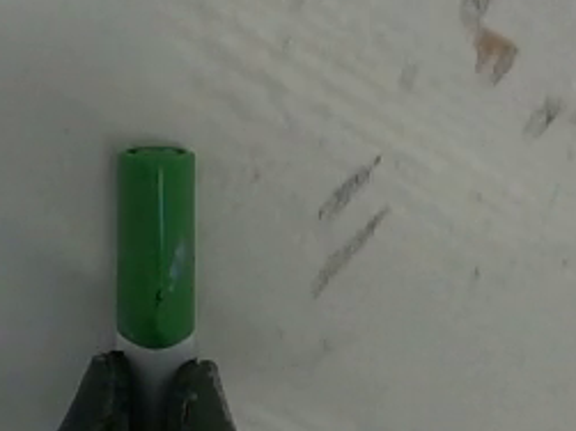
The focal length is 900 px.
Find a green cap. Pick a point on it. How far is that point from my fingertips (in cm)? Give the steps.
Where the fingertips would meet: pixel (173, 375), depth ≈ 14.8 cm
Green cap: pixel (154, 175), depth ≈ 13.7 cm
Forward = object depth - fingertip depth = 13.7 - 14.8 = -1.1 cm
Right of the fingertips ≈ -0.2 cm
Down from the fingertips ≈ -3.2 cm
Distance = √(forward² + right² + down²) = √((-1.1)² + (-0.2)² + (-3.2)²) = 3.4 cm
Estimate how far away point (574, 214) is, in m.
0.157
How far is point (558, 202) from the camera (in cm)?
15.6
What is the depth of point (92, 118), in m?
0.141
